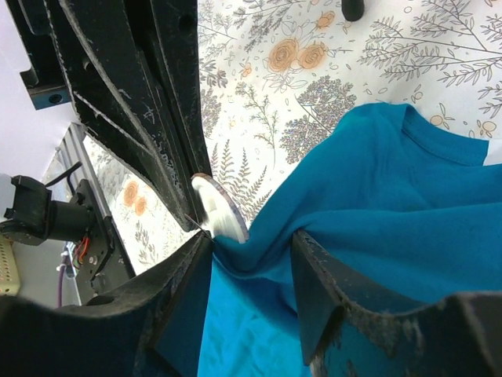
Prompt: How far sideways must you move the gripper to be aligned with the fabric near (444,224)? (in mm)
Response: 96 mm to the right

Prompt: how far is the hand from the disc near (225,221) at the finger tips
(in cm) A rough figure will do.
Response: approx. 2 cm

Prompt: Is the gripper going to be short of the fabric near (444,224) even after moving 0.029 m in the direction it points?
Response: no

